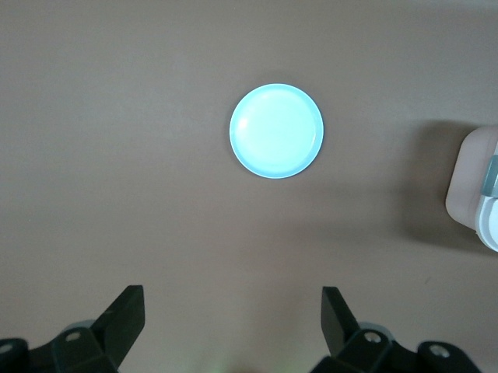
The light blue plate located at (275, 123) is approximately 186 millimeters in width.
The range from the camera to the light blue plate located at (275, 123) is 607 millimeters.
